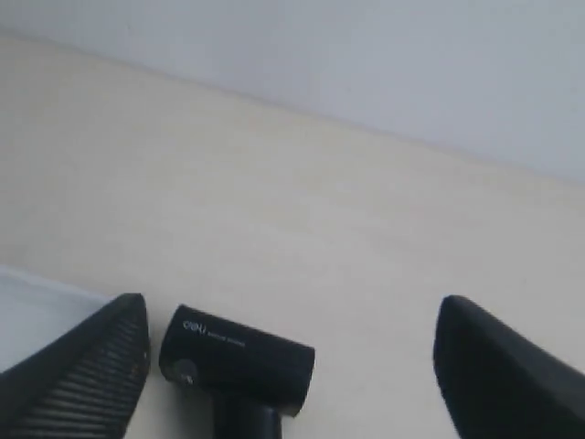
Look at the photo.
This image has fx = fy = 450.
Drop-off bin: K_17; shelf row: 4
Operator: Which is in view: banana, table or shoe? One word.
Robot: Table
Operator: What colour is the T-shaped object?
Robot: It is black.
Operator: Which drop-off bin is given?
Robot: The drop-off bin is K_17.
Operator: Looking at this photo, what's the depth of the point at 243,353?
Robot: 27.2 cm
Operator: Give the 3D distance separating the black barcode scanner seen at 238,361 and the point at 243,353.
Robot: 0.6 cm
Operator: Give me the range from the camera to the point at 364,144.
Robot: 48.6 cm
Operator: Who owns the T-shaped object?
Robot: Can't tell from the photo.
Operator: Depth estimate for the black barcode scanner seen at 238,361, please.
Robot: 26.9 cm
